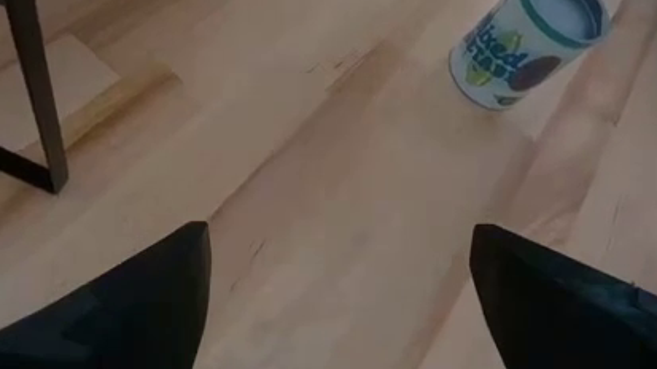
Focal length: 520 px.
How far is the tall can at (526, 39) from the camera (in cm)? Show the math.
Physical size ≈ 5.6 cm
Endpoints: (495, 8), (556, 69)
Size in pixels = √((556 − 495)² + (69 − 8)²) = 86 px
Depth = focal length × physical size ÷ size in pixels = 520 × 5.6 ÷ 86 = 33.9 cm
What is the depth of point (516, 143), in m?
0.377
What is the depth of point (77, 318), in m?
0.064
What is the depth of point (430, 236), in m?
0.320
